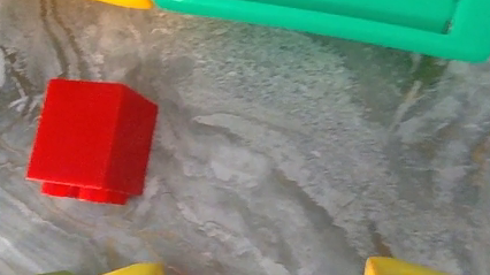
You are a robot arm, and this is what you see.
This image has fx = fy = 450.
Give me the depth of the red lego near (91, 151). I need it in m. 0.158 m, roughly.
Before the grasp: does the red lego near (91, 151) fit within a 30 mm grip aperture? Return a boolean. false
